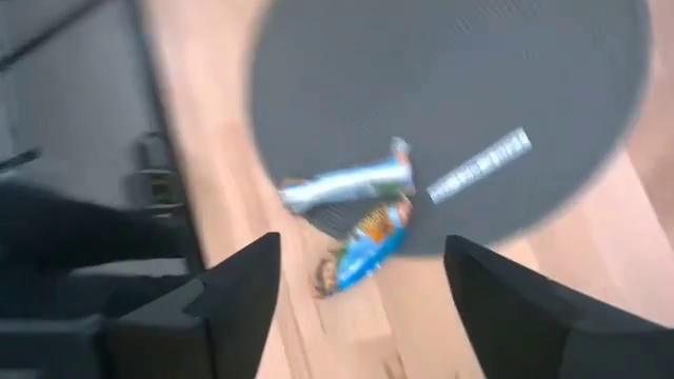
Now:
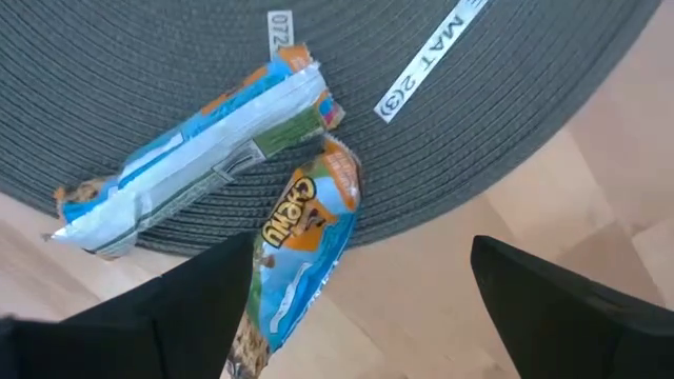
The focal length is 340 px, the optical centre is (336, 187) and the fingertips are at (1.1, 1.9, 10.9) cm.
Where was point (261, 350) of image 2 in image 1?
[334, 283]
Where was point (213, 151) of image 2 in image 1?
[356, 183]
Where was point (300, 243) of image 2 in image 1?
[373, 235]
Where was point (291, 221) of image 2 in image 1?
[374, 222]
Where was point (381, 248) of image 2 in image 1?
[410, 266]
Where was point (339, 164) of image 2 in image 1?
[403, 207]
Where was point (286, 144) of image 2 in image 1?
[385, 192]
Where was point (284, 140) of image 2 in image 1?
[385, 190]
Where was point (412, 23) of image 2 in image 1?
[460, 161]
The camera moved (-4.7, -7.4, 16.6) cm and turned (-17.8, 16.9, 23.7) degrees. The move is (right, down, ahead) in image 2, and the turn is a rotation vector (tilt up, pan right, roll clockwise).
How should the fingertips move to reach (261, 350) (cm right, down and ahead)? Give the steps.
In image 1: (334, 283)
Lens distortion: small
With the camera's turn undone = (334, 283) rotated by (17.8, -16.9, -23.7) degrees = (252, 192)
Shift in y = 192 - 350 = -158 px
Pixels from centre = 192 - 187 = 5 px
Depth = (focal length × move down - pixels from centre × move ahead) / shift = (340 × (-7.4) - 5 × 16.6) / (-158) = (-2516 - 83) / (-158) = -2599 / (-158) = 16.4 cm
Right of the camera = (x - centre x) × depth / focal length = (261 - 336) × 16.4 / 340 = -3.6 cm
Down from the camera = (y - centre y) × depth / focal length = (350 - 187) × 16.4 / 340 = 7.9 cm
From the fingertips = (right, down, depth) - fingertips = (-3.6, 7.9, 16.4) - (1.1, 1.9, 10.9) = (-4.7, 6.0, 5.5) cm
Between the fingers? no
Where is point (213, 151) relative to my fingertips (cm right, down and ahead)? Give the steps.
In image 1: (356, 183)
Lens distortion: small
With the camera's turn undone = (356, 183) rotated by (17.8, -16.9, -23.7) degrees = (228, 87)
Shift in y = 87 - 151 = -64 px
Pixels from centre = 87 - 187 = -100 px
Depth = (focal length × move down - pixels from centre × move ahead) / shift = (340 × (-7.4) - (-100) × 16.6) / (-64) = (-2516 - (-1660)) / (-64) = -856 / (-64) = 13.4 cm
Right of the camera = (x - centre x) × depth / focal length = (213 - 336) × 13.4 / 340 = -4.8 cm
Down from the camera = (y - centre y) × depth / focal length = (151 - 187) × 13.4 / 340 = -1.4 cm
From the fingertips = (right, down, depth) - fingertips = (-4.8, -1.4, 13.4) - (1.1, 1.9, 10.9) = (-5.9, -3.3, 2.5) cm
Between the fingers? no
